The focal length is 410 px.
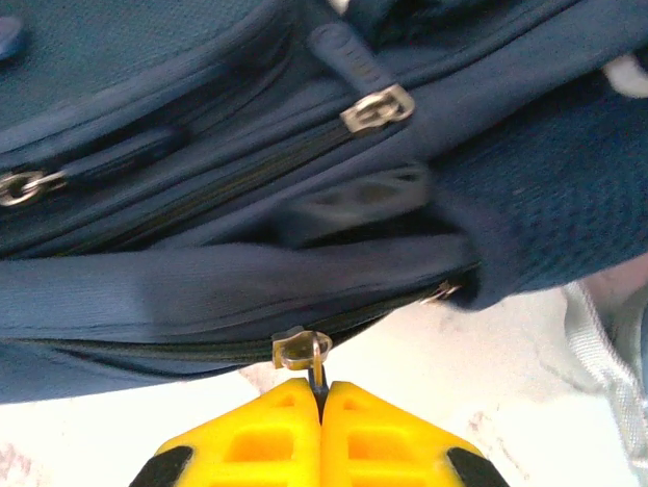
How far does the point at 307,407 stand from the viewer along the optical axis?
77 millimetres

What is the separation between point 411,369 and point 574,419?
61 millimetres

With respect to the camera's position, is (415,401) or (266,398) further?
(415,401)

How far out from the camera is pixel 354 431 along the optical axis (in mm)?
70

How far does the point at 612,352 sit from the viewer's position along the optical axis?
136mm

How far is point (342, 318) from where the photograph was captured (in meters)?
0.097

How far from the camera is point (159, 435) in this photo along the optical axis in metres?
0.158

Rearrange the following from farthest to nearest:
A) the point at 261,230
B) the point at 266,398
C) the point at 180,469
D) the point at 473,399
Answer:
1. the point at 473,399
2. the point at 261,230
3. the point at 266,398
4. the point at 180,469

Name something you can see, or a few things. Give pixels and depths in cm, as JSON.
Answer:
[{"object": "metal zipper slider", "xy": [297, 350], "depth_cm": 9.1}]

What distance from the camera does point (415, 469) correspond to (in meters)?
0.058

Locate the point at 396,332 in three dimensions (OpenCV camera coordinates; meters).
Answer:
(0.029, 0.036, 0.165)

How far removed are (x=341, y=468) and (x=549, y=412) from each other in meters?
0.127

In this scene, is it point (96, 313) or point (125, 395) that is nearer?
point (96, 313)

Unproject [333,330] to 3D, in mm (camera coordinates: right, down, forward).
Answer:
(2, 21, 97)

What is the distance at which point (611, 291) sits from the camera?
6.12 inches

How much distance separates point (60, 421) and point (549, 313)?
0.202m

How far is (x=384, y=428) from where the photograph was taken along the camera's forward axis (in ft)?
0.231
